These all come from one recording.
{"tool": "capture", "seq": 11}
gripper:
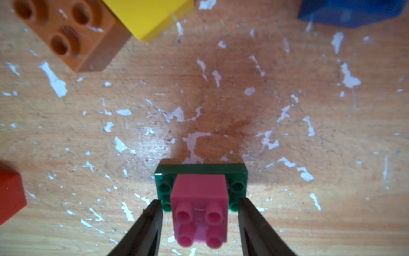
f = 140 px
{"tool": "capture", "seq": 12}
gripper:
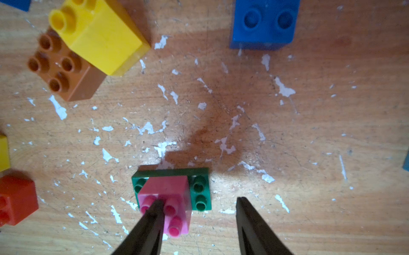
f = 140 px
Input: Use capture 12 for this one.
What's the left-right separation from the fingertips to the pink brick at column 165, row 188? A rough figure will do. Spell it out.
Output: one inch to the left
